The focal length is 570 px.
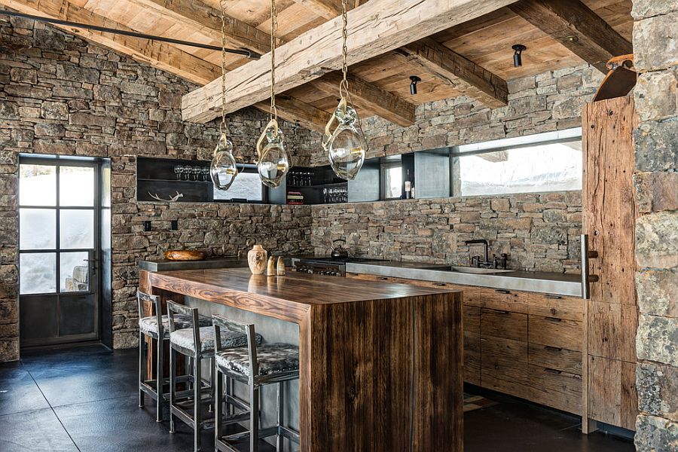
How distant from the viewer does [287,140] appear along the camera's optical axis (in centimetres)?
795

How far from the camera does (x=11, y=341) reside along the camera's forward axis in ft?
20.1

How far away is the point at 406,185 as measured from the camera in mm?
6469

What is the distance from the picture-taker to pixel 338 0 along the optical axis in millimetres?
4559

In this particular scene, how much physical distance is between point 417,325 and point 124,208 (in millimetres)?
4764

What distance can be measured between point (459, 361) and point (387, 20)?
2412 mm

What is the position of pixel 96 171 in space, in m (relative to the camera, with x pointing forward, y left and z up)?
(6.92, 2.92, 0.66)

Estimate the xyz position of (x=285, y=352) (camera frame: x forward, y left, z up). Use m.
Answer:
(3.22, 0.30, -0.71)

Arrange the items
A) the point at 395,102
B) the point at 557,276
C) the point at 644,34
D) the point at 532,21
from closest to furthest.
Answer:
the point at 644,34 → the point at 532,21 → the point at 557,276 → the point at 395,102

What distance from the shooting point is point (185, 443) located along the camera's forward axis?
3.71m

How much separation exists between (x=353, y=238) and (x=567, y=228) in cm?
303

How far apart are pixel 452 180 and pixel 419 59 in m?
1.88

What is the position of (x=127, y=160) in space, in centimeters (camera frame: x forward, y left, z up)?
(677, 249, 78)

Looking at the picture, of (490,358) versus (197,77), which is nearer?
(490,358)

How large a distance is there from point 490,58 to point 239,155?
372 centimetres

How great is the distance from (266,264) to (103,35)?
349 cm

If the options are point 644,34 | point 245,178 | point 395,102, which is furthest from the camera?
point 245,178

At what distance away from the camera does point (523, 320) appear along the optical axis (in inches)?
174

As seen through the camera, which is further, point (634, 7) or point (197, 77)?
point (197, 77)

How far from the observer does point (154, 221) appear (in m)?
6.91

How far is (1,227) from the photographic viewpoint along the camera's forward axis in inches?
241

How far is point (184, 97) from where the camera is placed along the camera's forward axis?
23.0ft

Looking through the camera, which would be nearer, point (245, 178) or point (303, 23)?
point (303, 23)
